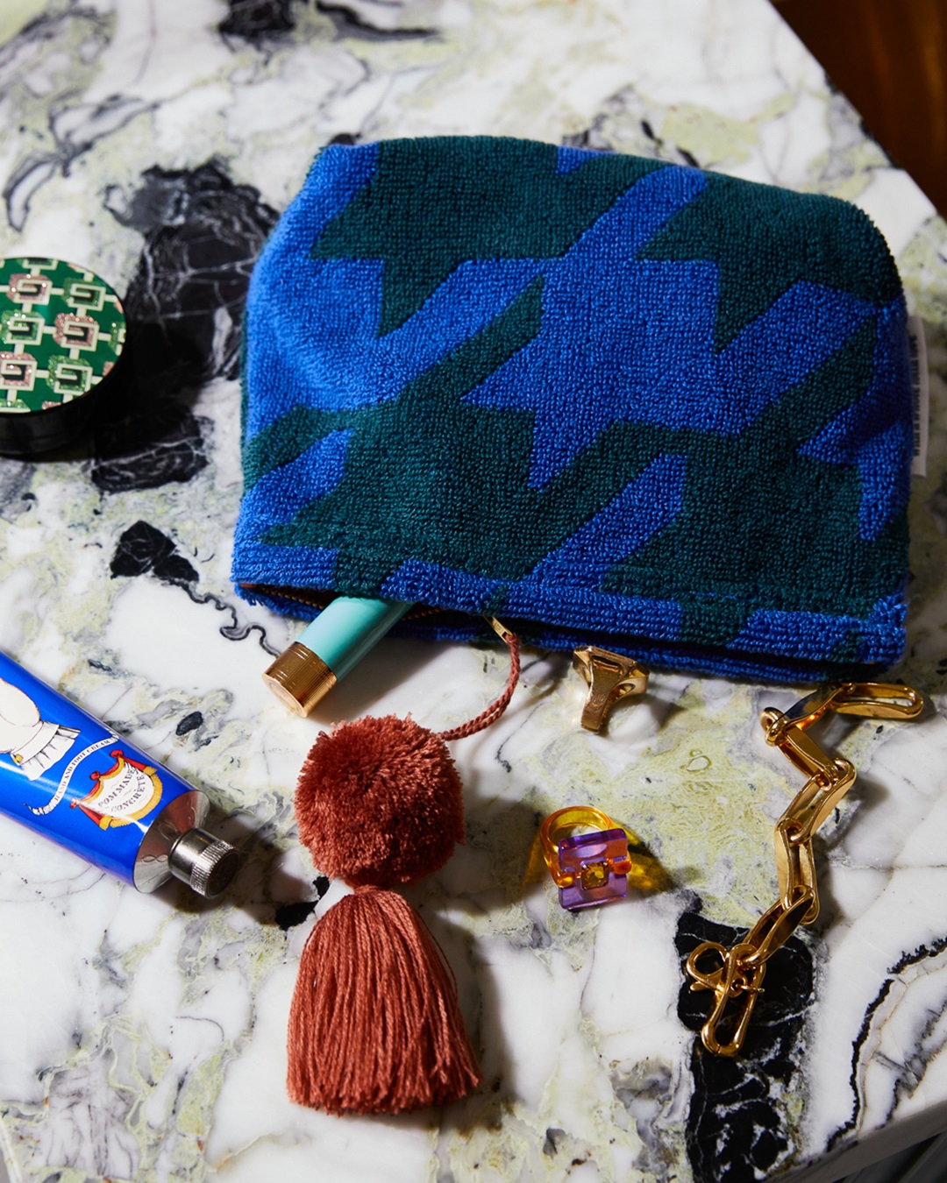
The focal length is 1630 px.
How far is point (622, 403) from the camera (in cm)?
54.3
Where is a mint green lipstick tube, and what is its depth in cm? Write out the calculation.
Pixel: (331, 649)
Endpoints: (276, 696), (396, 600)
Size in pixels = sqrt((396 - 276)**2 + (696 - 600)**2) = 154 px
Real size ~ 5.0 cm
Depth = focal length * real size / size in pixels = 1630 * 5.0 / 154 = 52.9 cm
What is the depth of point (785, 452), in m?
0.546
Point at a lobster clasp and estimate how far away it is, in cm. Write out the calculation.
Pixel: (726, 994)
Endpoints: (723, 945), (729, 1055)
Size in pixels = sqrt((729 - 723)**2 + (1055 - 945)**2) = 110 px
Real size ~ 3.3 cm
Depth = focal length * real size / size in pixels = 1630 * 3.3 / 110 = 48.9 cm
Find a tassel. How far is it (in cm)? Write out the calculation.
Pixel: (372, 930)
Endpoints: (368, 1111), (496, 625)
Size in pixels = sqrt((496 - 368)**2 + (1111 - 625)**2) = 503 px
Real size ~ 14.8 cm
Depth = focal length * real size / size in pixels = 1630 * 14.8 / 503 = 48.0 cm
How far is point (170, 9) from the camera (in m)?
0.709
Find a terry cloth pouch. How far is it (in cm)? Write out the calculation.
Pixel: (579, 407)
Endpoints: (247, 331), (906, 478)
Size in pixels = sqrt((906 - 247)**2 + (478 - 331)**2) = 675 px
Real size ~ 22.7 cm
Depth = focal length * real size / size in pixels = 1630 * 22.7 / 675 = 54.8 cm
